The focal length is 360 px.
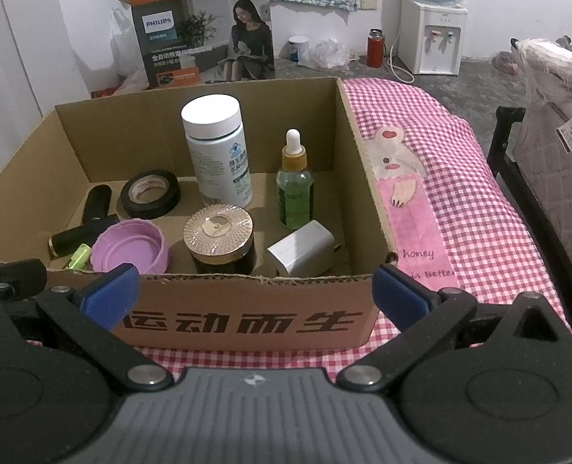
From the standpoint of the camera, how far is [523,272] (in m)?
0.289

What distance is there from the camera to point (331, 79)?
0.317 m

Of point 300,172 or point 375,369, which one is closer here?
point 375,369

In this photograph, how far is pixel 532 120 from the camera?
1.961 feet

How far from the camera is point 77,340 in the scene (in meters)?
0.060

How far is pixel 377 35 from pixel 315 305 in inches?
66.33

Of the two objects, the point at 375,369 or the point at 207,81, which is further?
the point at 207,81

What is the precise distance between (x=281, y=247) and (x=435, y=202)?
180mm

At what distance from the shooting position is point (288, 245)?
0.894ft

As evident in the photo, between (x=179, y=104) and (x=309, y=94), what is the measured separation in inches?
5.04

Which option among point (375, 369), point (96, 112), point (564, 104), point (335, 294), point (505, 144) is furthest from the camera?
point (505, 144)

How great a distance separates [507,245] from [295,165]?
0.724 feet

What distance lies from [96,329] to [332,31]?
6.248ft

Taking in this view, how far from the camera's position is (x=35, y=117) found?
126.3 centimetres

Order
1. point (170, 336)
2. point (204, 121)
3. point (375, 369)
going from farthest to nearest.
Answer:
point (204, 121)
point (170, 336)
point (375, 369)

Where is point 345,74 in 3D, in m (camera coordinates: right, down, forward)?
(0.289, -0.731, 1.589)

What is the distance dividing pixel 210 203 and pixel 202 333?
14.8 cm

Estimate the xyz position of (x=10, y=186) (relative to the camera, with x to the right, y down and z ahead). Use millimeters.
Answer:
(-245, -33, 258)

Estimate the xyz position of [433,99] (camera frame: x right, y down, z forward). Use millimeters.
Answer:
(222, -189, 488)

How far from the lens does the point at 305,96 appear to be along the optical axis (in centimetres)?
32.9

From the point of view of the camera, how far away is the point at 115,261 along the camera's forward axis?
31.2 cm

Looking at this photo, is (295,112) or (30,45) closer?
(295,112)

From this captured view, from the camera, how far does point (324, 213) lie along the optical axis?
35.0cm
